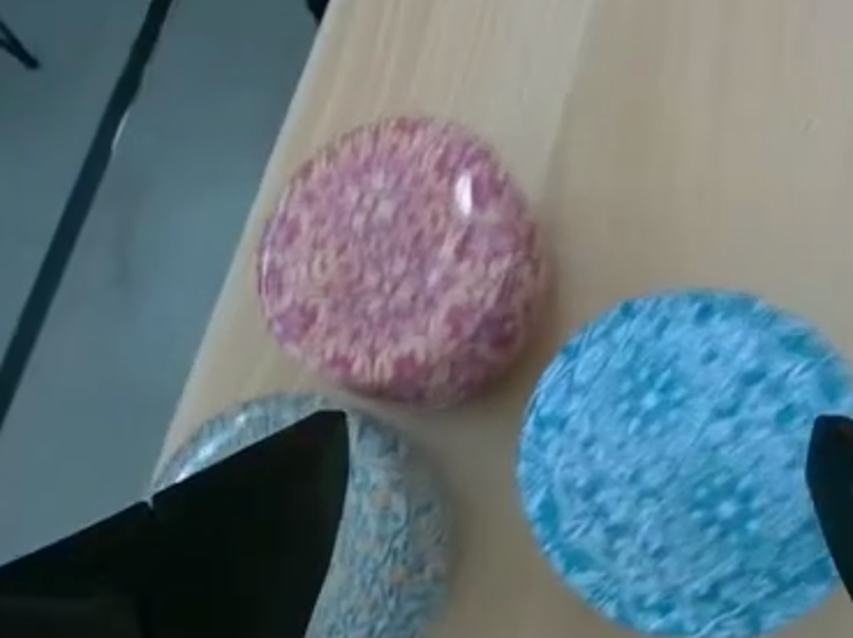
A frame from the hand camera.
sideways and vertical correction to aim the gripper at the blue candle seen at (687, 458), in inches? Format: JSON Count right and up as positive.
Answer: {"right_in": 0.9, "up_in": -0.5}
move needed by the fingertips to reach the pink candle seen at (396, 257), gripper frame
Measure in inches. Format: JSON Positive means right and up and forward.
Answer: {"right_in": -1.3, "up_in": 0.5, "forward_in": 2.3}
